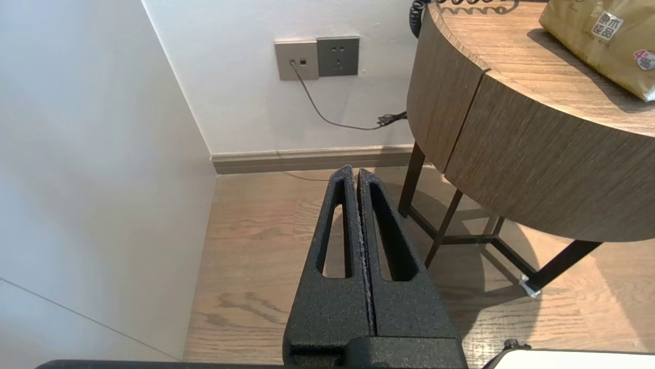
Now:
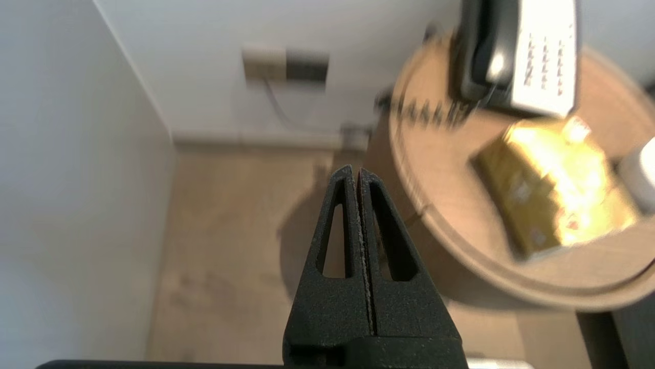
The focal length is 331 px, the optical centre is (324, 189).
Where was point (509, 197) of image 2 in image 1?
[594, 45]
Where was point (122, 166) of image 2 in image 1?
[161, 161]
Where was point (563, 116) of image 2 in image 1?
out of view
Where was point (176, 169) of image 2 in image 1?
[217, 194]
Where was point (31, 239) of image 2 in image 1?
[59, 184]
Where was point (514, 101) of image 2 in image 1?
out of view
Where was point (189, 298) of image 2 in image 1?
[228, 321]
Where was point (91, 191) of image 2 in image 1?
[127, 169]
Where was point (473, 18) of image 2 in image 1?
out of view
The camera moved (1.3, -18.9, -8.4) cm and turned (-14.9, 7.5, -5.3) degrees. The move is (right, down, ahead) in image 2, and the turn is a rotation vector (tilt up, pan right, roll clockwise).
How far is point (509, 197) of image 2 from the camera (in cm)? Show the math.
In image 1: (594, 45)
Lens distortion: too large to triangulate
Depth ≈ 36.4 cm
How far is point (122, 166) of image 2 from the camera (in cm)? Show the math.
In image 1: (161, 161)
Lens distortion: small
With the camera's turn undone = (161, 161) rotated by (14.9, -7.5, 5.3) degrees = (97, 44)
Disparity in y = 44 - 166 = -122 px
Pixels from centre = 44 - 189 = -145 px
Depth = (focal length * move down - pixels from centre * move ahead) / disparity = (331 * (-18.9) - (-145) * (-8.4)) / (-122) = (-6255.9 - 1218) / (-122) = -7473.9 / (-122) = 61.3 cm
